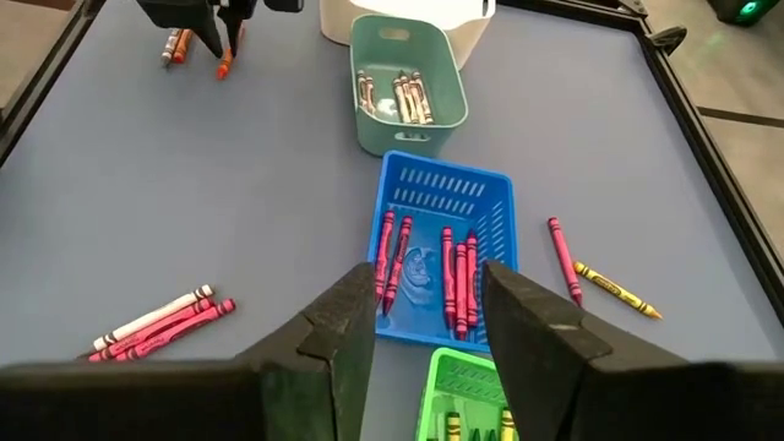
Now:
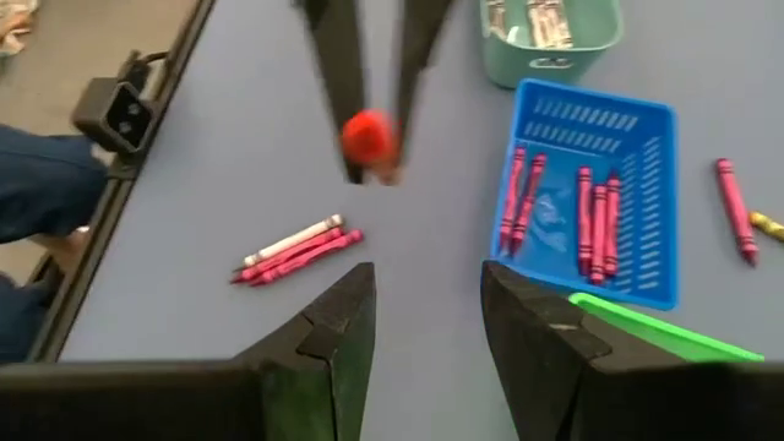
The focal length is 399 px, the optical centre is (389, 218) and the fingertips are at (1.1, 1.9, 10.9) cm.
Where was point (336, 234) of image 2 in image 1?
[205, 306]
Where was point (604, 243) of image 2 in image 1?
[466, 296]
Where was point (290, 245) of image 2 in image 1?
[151, 322]
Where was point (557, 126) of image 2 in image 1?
[421, 192]
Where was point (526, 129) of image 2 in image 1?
[394, 194]
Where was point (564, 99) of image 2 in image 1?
[424, 169]
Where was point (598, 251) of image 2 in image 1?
[461, 305]
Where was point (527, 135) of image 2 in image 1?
[396, 199]
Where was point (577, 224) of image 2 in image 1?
[443, 281]
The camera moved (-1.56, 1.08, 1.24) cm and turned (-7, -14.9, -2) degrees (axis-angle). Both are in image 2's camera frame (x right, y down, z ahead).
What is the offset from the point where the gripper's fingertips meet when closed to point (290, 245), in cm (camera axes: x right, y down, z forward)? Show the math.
In image 1: (151, 322)
Lens distortion: small, but the parallax is too slight for a reliable depth
Depth by eye ≈ 29.9 cm
Right of the camera = (x - centre x) × depth / focal length = (290 - 389) × 29.9 / 399 = -7.4 cm
Down from the camera = (y - centre y) × depth / focal length = (245 - 218) × 29.9 / 399 = 2.0 cm
From the fingertips = (right, down, depth) - fingertips = (-7.4, 2.0, 29.9) - (1.1, 1.9, 10.9) = (-8.5, 0.1, 19.0) cm
Between the fingers? no
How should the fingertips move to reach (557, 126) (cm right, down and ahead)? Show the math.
In image 1: (421, 192)
Lens distortion: small, but the parallax is too slight for a reliable depth
Depth by eye ≈ 31.9 cm
Right of the camera = (x - centre x) × depth / focal length = (557 - 389) × 31.9 / 399 = 13.4 cm
Down from the camera = (y - centre y) × depth / focal length = (126 - 218) × 31.9 / 399 = -7.4 cm
From the fingertips = (right, down, depth) - fingertips = (13.4, -7.4, 31.9) - (1.1, 1.9, 10.9) = (12.3, -9.3, 21.0) cm
Between the fingers? no
